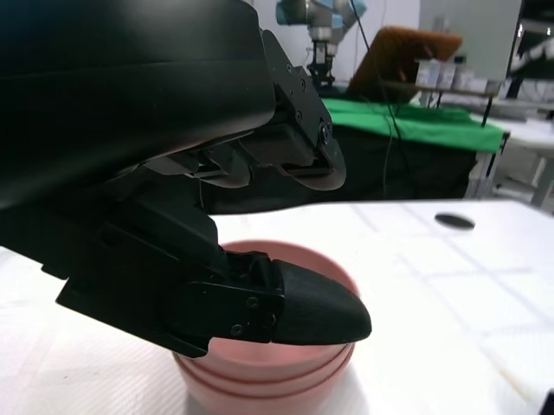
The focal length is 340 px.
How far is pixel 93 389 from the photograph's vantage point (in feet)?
0.768

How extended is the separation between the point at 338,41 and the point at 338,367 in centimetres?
126.6

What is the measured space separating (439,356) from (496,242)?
0.276 meters

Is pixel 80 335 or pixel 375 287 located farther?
pixel 375 287

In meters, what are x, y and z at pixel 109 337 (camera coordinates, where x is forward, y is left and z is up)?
(0.278, 0.141, -0.106)

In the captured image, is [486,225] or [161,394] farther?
[486,225]

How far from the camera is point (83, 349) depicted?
265 mm

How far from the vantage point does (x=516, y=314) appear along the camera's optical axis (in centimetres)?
34.2

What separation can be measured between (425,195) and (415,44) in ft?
1.372

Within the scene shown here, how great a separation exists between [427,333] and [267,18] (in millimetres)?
1818

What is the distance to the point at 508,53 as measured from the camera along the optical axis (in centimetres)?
109.0

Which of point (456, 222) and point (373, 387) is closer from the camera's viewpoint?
point (373, 387)

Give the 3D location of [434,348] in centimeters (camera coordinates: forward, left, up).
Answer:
(29.1, -13.0, -12.1)

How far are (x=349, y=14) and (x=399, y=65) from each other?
42.7cm

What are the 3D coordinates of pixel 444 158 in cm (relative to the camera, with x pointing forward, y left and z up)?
(89.8, -42.8, 12.9)

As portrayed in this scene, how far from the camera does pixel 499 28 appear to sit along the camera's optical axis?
3.642 feet

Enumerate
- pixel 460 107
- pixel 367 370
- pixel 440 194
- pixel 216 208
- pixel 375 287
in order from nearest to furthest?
pixel 367 370
pixel 375 287
pixel 216 208
pixel 440 194
pixel 460 107

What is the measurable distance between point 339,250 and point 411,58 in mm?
776

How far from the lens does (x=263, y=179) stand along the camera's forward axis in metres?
0.828

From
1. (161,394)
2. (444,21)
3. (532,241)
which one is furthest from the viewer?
(444,21)

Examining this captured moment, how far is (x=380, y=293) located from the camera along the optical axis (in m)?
0.360

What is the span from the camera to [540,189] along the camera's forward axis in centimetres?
113.6

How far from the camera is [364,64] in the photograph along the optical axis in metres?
1.058
